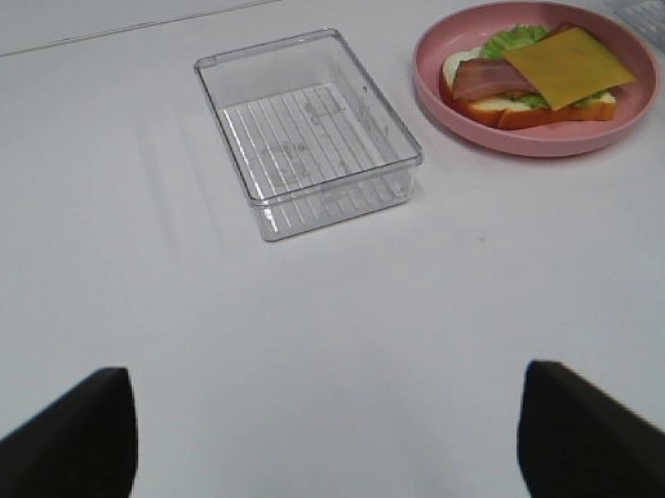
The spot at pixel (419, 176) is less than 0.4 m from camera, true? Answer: No
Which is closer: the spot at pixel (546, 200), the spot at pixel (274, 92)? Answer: The spot at pixel (546, 200)
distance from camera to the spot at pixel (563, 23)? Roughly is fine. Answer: 0.60 m
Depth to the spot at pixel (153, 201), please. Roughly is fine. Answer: 0.51 m
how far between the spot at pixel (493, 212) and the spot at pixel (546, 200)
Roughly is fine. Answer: 0.04 m
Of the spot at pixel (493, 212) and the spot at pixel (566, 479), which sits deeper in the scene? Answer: The spot at pixel (493, 212)
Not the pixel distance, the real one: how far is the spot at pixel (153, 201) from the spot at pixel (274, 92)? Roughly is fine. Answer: 0.17 m
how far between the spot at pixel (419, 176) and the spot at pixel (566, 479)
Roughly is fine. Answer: 0.43 m
